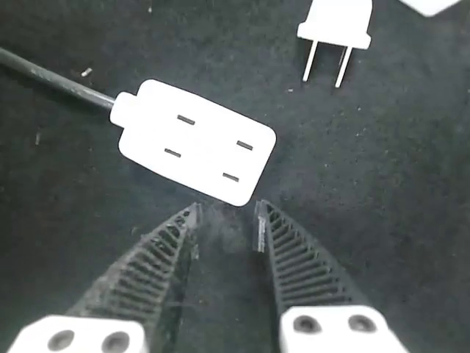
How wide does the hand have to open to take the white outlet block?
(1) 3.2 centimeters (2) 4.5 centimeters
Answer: 1
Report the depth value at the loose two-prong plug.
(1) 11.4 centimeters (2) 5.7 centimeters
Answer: 1
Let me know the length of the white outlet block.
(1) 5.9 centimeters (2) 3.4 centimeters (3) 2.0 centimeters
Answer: 1
